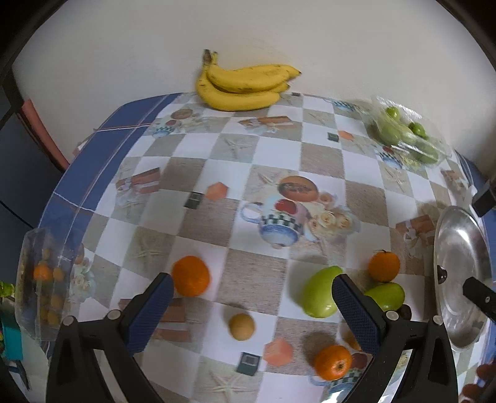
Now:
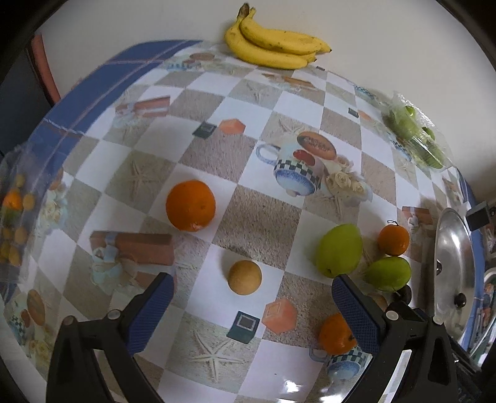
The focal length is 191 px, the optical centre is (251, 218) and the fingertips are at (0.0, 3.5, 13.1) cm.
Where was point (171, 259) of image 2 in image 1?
[184, 317]
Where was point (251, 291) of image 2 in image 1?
[247, 337]
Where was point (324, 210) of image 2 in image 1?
[309, 255]
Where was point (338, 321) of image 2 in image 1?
[332, 350]
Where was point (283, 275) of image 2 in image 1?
[276, 319]
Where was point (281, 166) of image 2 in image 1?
[264, 222]
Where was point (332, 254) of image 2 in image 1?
[320, 294]
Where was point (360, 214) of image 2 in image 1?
[348, 248]
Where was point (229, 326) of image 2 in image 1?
[236, 364]
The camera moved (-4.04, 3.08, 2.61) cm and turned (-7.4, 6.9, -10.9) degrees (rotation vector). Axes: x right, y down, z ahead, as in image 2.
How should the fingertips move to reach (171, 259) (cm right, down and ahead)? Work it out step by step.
Same point in image 1: (184, 317)
Lens distortion: too large to triangulate
Depth by eye ≈ 14.6 cm
Right of the camera ≈ -6.6 cm
Down from the camera ≈ 3.4 cm
Offset = (right, down, depth) - fingertips = (-6.6, 3.4, 14.6) - (0.0, 3.5, 13.1) = (-6.6, -0.1, 1.5) cm
Is that point where the fingertips would close? no
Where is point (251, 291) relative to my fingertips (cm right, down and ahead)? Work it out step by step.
Same point in image 1: (247, 337)
Lens distortion: too large to triangulate
Depth by eye ≈ 13.3 cm
Right of the camera ≈ 0.0 cm
Down from the camera ≈ 5.4 cm
Offset = (right, down, depth) - fingertips = (0.0, 5.4, 13.3) - (0.0, 3.5, 13.1) = (0.0, 1.9, 0.2) cm
Is that point where the fingertips would close? no
